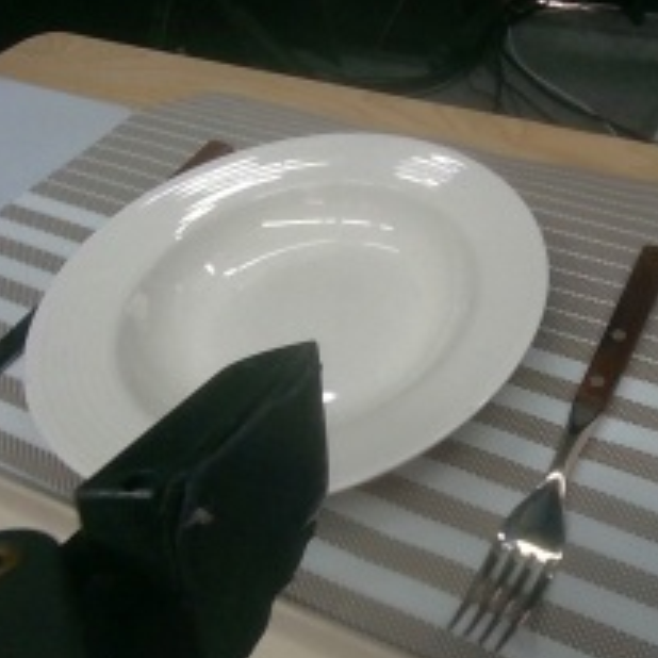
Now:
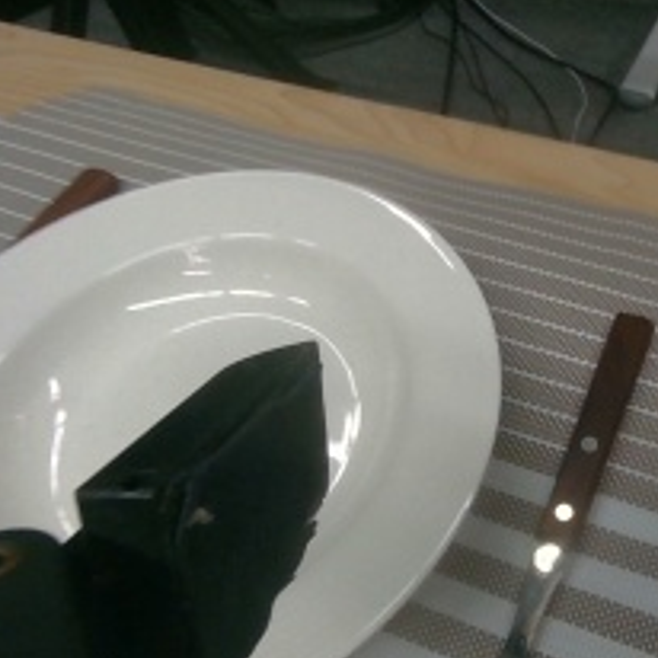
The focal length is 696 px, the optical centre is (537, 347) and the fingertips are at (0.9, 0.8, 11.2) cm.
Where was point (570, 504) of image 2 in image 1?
[602, 377]
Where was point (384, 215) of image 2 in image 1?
[460, 168]
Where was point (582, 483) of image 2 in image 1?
[612, 365]
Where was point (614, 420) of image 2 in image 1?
[639, 324]
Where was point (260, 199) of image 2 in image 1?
[360, 153]
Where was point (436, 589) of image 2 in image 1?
[483, 435]
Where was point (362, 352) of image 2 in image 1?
[437, 264]
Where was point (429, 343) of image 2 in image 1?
[492, 253]
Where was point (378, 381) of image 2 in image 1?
[448, 283]
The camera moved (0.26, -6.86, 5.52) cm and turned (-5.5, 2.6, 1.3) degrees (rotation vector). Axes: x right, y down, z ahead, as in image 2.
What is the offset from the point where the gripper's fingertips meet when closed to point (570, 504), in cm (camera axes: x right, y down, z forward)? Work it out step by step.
Match in image 1: (602, 377)
Lens distortion: small
With the camera's turn undone = (602, 377) rotated by (5.5, -2.6, -1.3) degrees = (570, 309)
Disparity in y = 309 - 504 = -195 px
Pixels from centre = 309 - 347 = -38 px
Depth = (focal length * move down - pixels from centre * move ahead) / disparity = (696 * (-6.86) - (-38) * 5.52) / (-195) = (-4774.56 - (-209.76)) / (-195) = -4564.8 / (-195) = 23.4 cm
Right of the camera = (x - centre x) * depth / focal length = (570 - 537) * 23.4 / 696 = 1.1 cm
Down from the camera = (y - centre y) * depth / focal length = (504 - 347) * 23.4 / 696 = 5.3 cm
Offset = (right, down, depth) - fingertips = (1.1, 5.3, 23.4) - (0.9, 0.8, 11.2) = (0.2, 4.5, 12.2) cm
Would closing now pinch that exact spot? no
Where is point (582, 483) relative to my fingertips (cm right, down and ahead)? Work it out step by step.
Match in image 1: (612, 365)
Lens distortion: small
With the camera's turn undone = (612, 365) rotated by (5.5, -2.6, -1.3) degrees = (580, 297)
Disparity in y = 297 - 483 = -186 px
Pixels from centre = 297 - 347 = -50 px
Depth = (focal length * move down - pixels from centre * move ahead) / disparity = (696 * (-6.86) - (-50) * 5.52) / (-186) = (-4774.56 - (-276)) / (-186) = -4498.56 / (-186) = 24.2 cm
Right of the camera = (x - centre x) * depth / focal length = (582 - 537) * 24.2 / 696 = 1.6 cm
Down from the camera = (y - centre y) * depth / focal length = (483 - 347) * 24.2 / 696 = 4.7 cm
Offset = (right, down, depth) - fingertips = (1.6, 4.7, 24.2) - (0.9, 0.8, 11.2) = (0.7, 3.9, 13.0) cm
Would closing now pinch that exact spot? no
